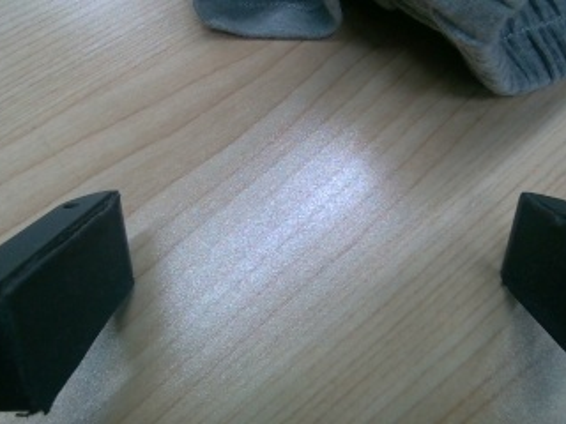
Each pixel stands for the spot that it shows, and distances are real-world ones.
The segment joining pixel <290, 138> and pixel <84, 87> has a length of 67 mm.
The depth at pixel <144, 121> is 115 mm.
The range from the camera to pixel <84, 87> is 120 mm.
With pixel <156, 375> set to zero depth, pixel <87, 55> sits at 36 mm.
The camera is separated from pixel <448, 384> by 87 mm.
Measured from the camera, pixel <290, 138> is 112 mm away.
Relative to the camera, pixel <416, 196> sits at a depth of 105 mm.
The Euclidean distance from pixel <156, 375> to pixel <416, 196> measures 80 mm.
